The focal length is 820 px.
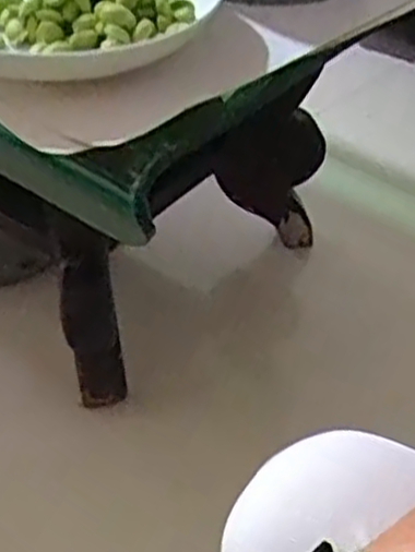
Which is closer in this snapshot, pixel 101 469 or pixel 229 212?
pixel 101 469

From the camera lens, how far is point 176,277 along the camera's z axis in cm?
118.6

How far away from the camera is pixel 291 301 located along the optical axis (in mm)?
1196

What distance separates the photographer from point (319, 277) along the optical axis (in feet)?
3.839

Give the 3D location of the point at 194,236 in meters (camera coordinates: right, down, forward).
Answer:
(-0.017, -0.053, 1.138)

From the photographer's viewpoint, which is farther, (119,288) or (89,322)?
(119,288)

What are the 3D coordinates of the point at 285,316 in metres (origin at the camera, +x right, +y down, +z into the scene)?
(0.115, 0.061, 1.206)

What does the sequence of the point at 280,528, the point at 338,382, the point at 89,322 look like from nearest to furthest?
the point at 280,528
the point at 89,322
the point at 338,382

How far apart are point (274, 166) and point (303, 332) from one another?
281 mm

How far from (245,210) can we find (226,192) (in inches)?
1.90

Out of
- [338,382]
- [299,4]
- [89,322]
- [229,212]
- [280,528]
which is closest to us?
[280,528]

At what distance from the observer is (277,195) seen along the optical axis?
1092 millimetres

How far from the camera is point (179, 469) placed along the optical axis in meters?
0.918

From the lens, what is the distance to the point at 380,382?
121.4 centimetres

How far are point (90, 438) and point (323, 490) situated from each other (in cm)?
60.8

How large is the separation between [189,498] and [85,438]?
0.136 metres

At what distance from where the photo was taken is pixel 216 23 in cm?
44.7

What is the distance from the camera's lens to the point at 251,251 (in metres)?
1.153

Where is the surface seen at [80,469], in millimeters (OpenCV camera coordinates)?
(-140, 213, 889)

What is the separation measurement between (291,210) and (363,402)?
0.330 meters

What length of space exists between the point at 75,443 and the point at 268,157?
0.419m

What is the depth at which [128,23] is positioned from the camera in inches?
15.87
